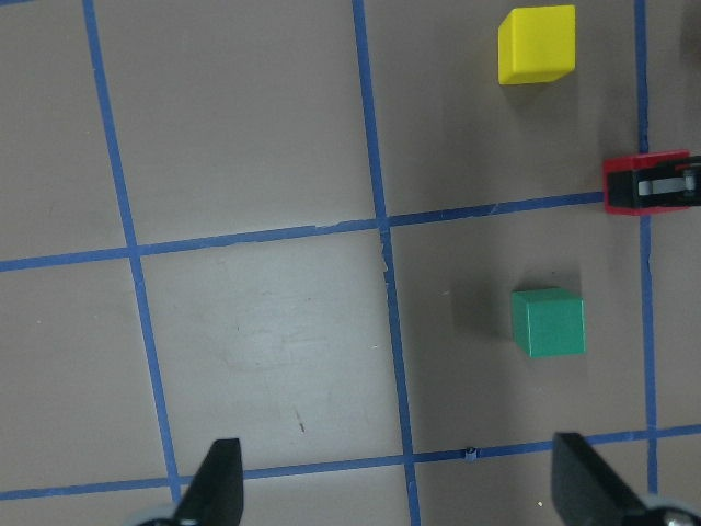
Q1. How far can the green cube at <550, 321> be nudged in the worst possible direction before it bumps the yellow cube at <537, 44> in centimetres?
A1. 18.1

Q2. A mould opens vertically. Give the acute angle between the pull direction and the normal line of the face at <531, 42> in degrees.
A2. 1

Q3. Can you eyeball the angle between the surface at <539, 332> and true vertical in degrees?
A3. 87

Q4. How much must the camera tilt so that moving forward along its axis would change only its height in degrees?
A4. 9

